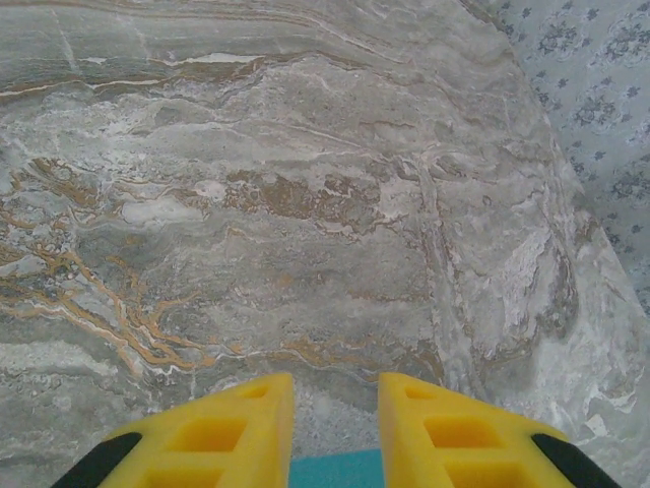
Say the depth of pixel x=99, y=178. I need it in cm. 19.1cm
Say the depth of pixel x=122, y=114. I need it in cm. 20.7cm
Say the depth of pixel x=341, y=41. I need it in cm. 32.9cm
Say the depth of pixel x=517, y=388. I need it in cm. 32.1cm
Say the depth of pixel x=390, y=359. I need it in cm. 25.8cm
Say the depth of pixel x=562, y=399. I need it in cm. 35.3cm
